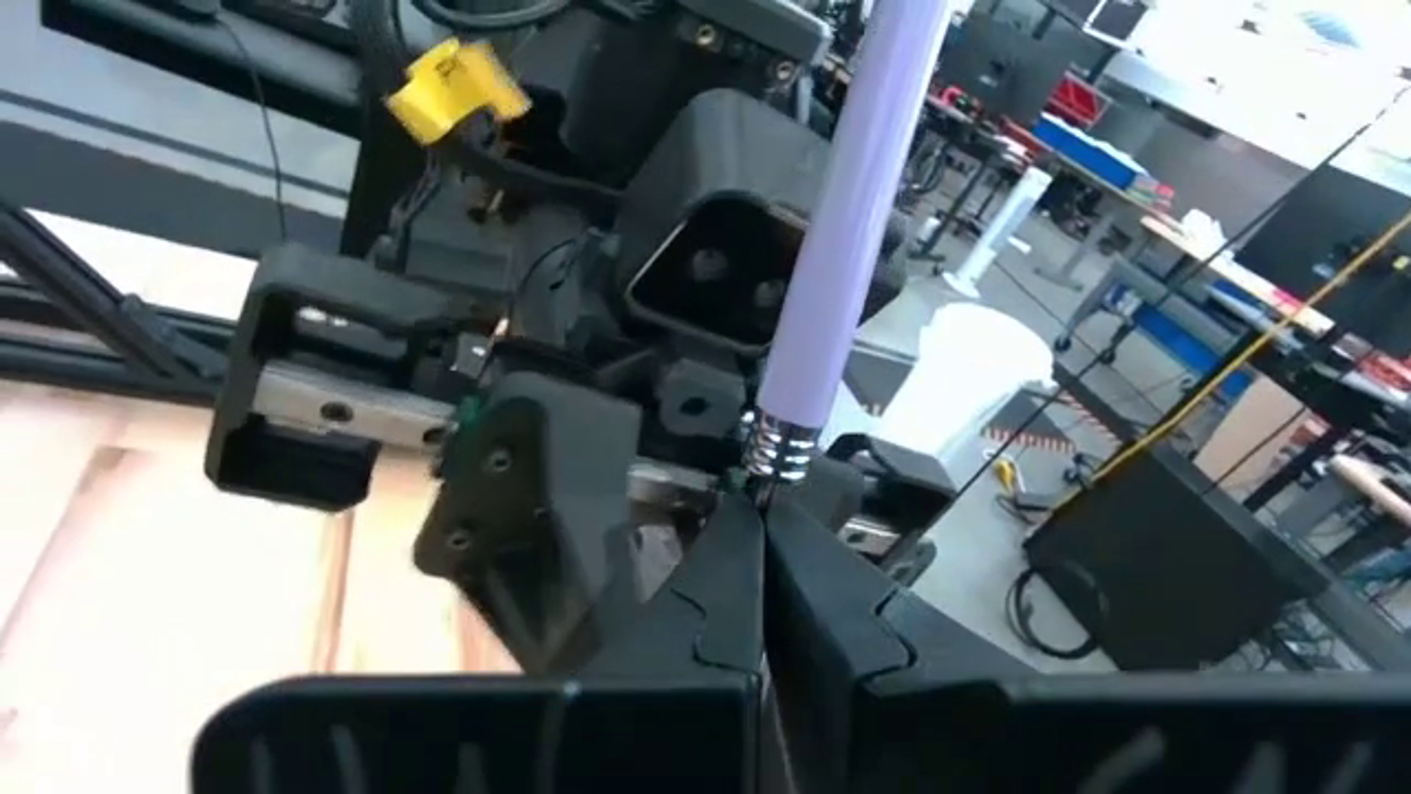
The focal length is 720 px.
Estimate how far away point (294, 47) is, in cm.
78.5
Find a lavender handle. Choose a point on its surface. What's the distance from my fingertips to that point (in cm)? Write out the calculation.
Where the fingertips would meet: at (770, 523), depth ≈ 10.9 cm
Lavender handle: at (849, 221), depth ≈ 10.0 cm
Forward = object depth − fingertip depth = 10.0 − 10.9 = -0.9 cm
Right of the fingertips ≈ 1.0 cm
Down from the fingertips ≈ -4.4 cm
Straight-line distance = √(forward² + right² + down²) = √((-0.9)² + 1.0² + (-4.4)²) = 4.6 cm
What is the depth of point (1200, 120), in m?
4.582
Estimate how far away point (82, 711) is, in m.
0.308
